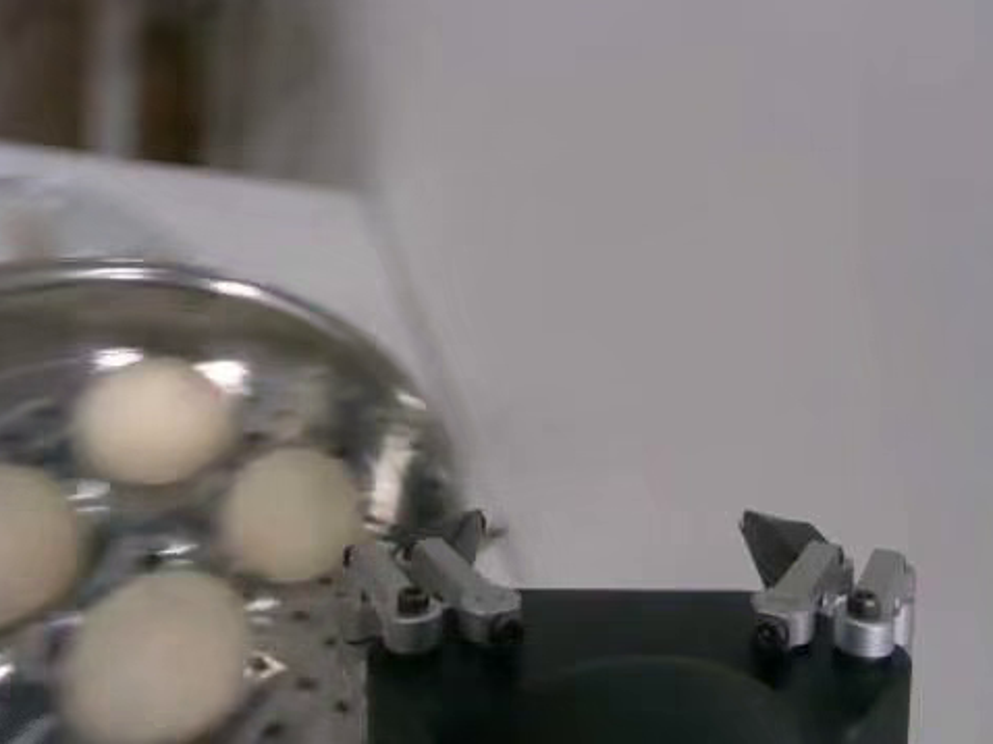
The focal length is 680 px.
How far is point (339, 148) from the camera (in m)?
1.013
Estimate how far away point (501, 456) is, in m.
0.641
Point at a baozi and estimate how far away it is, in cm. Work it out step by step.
Location: (150, 420)
Opposite edges: (126, 368), (181, 478)
Apparent size = sqrt((181 - 126)^2 + (478 - 368)^2) = 123 px
Physical size: about 6.6 cm
Distance from the camera = focal length * physical size / apparent size = 680 * 6.6 / 123 = 36.5 cm
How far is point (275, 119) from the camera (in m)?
1.308
